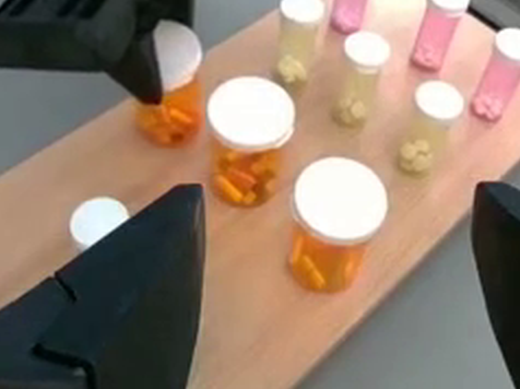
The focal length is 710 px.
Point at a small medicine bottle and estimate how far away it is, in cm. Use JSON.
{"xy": [339, 191], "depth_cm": 34.0}
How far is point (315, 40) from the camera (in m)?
0.49
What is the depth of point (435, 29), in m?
0.47
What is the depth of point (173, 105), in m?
0.41
